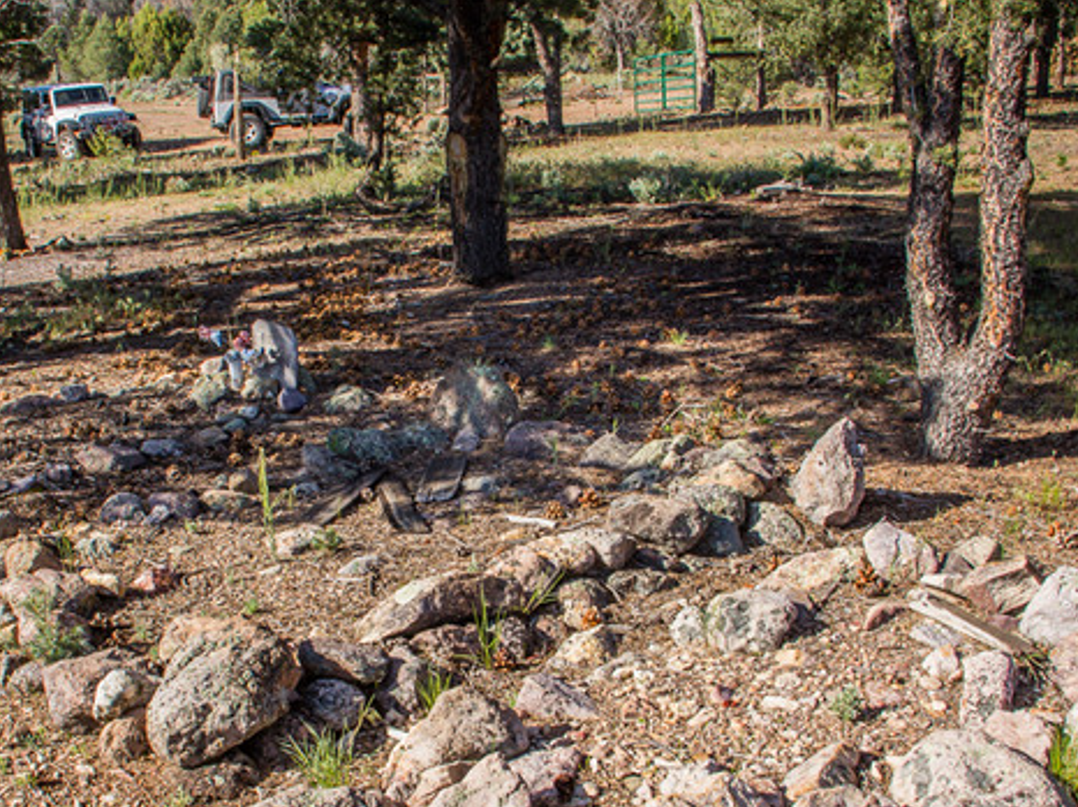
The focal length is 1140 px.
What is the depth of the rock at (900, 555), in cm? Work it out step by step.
Opposite edges: (864, 533), (935, 571)
True span: about 34.9 cm
Apparent span = sqrt((935 - 864)^2 + (571 - 533)^2) = 81 px
Distance from the camera = focal length * true span / apparent span = 1140 * 34.9 / 81 = 491.2 cm
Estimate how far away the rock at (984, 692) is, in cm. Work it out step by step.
Opposite edges: (979, 651), (979, 723)
True span: about 25.7 cm
Apparent span = 723 - 651 = 72 px
Distance from the camera = focal length * true span / apparent span = 1140 * 25.7 / 72 = 406.9 cm
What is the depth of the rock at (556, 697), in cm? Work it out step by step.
Opposite edges: (516, 695), (598, 715)
True span: about 32.5 cm
Apparent span = sqrt((598 - 516)^2 + (715 - 695)^2) = 84 px
Distance from the camera = focal length * true span / apparent span = 1140 * 32.5 / 84 = 441.1 cm
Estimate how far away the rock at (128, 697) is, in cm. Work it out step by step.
Opposite edges: (92, 711), (157, 681)
True span: about 28.0 cm
Apparent span = sqrt((157 - 92)^2 + (711 - 681)^2) = 72 px
Distance from the camera = focal length * true span / apparent span = 1140 * 28.0 / 72 = 443.3 cm
